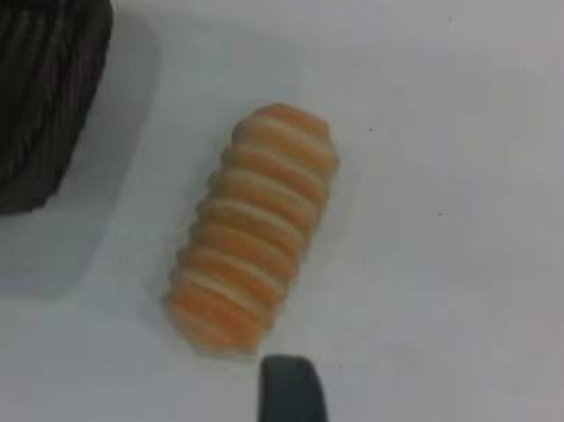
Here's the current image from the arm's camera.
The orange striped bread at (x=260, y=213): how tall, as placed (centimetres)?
About 4.3 cm

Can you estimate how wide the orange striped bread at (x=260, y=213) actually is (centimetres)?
About 6.1 cm

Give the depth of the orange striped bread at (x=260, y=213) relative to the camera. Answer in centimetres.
About 44.4 cm

